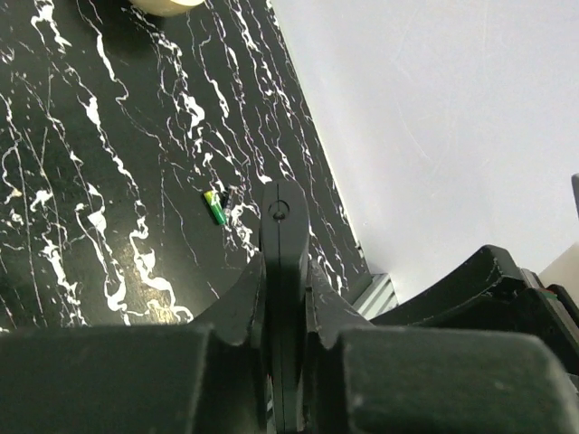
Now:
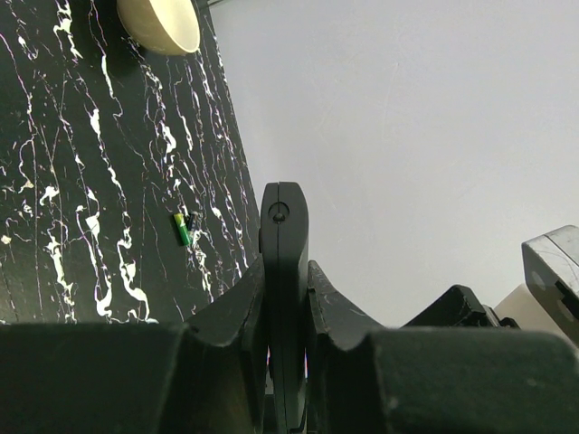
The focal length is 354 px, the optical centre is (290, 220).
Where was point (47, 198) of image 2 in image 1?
[39, 203]
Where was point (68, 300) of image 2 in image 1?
[72, 300]
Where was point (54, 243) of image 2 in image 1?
[51, 246]
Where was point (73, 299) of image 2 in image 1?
[79, 298]
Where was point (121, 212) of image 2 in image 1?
[133, 201]
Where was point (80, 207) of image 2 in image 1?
[79, 205]
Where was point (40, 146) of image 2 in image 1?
[25, 151]
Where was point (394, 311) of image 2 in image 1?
hidden
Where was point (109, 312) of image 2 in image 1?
[124, 306]
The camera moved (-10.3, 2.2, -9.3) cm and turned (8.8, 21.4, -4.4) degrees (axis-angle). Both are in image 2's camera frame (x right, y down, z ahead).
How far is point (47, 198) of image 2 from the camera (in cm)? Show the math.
In image 1: (39, 203)
Lens distortion: small
Without the rotation = (39, 203) rotated by (-8.8, -21.4, 4.4) degrees = (-248, 228)
Disparity in x = -248 − 47 = -295 px
Pixels from centre = -248 − 290 = -538 px
Depth = (focal length × move right − pixels from centre × move ahead) / disparity = (354 × (-10.3) − (-538) × (-9.3)) / (-295) = (-3646.2 − 5003.4) / (-295) = -8649.6 / (-295) = 29.3 cm
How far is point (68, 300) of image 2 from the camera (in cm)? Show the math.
In image 1: (72, 300)
Lens distortion: small
Without the rotation = (72, 300) rotated by (-8.8, -21.4, 4.4) degrees = (-218, 377)
Disparity in x = -218 − 68 = -286 px
Pixels from centre = -218 − 290 = -508 px
Depth = (focal length × move right − pixels from centre × move ahead) / disparity = (354 × (-10.3) − (-508) × (-9.3)) / (-286) = (-3646.2 − 4724.4) / (-286) = -8370.6 / (-286) = 29.3 cm
